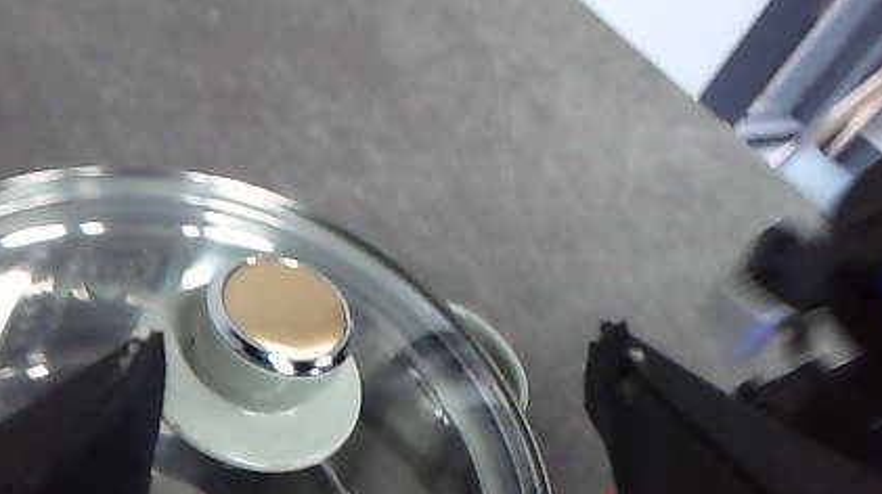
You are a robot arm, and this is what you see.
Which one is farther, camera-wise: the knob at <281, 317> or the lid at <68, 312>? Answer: lid
